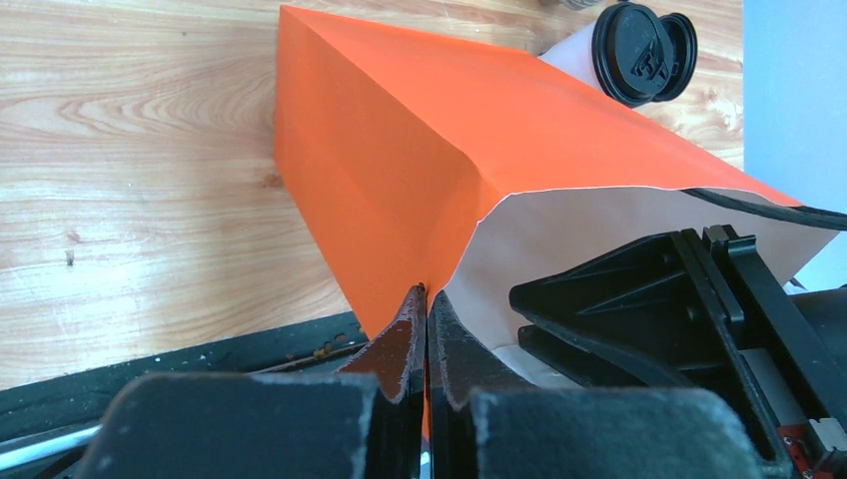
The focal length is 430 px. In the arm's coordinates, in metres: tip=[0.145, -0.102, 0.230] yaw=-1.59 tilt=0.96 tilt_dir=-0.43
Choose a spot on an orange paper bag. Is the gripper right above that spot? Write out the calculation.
Orange paper bag: pixel (474, 174)
Spot straight below the gripper: (372, 278)
Gap right in the image ≈ 0.001 m
Gap up in the image ≈ 0.039 m
Image right, in the arm's axes = (cos(yaw), sin(yaw)) = (cos(-1.59), sin(-1.59)) = (-0.019, -1.000)
Image up, in the arm's axes = (-sin(yaw), cos(yaw)) = (1.000, -0.019)
Move = gap right * image right + gap up * image up = 0.001 * (-0.019, -1.000) + 0.039 * (1.000, -0.019) = (0.039, -0.002) m
Target = tip + move = (0.145, -0.102) + (0.039, -0.002) = (0.184, -0.104) m
Distance to move = sqrt(0.039^2 + (-0.002)^2) = 0.039 m
Lined up (within 0.02 m)? 0.039 >= 0.02, so no
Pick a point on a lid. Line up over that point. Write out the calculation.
Lid: pixel (630, 45)
Spot straight below the gripper: (372, 278)
Gap right in the image ≈ 0.262 m
Gap up in the image ≈ 0.182 m
Image right, in the arm's axes = (cos(yaw), sin(yaw)) = (cos(-1.59), sin(-1.59)) = (-0.019, -1.000)
Image up, in the arm's axes = (-sin(yaw), cos(yaw)) = (1.000, -0.019)
Move = gap right * image right + gap up * image up = 0.262 * (-0.019, -1.000) + 0.182 * (1.000, -0.019) = (0.177, -0.265) m
Target = tip + move = (0.145, -0.102) + (0.177, -0.265) = (0.322, -0.367) m
Distance to move = sqrt(0.177^2 + (-0.265)^2) = 0.319 m
Lined up to begin with (within 0.02 m)? 0.319 >= 0.02, so no
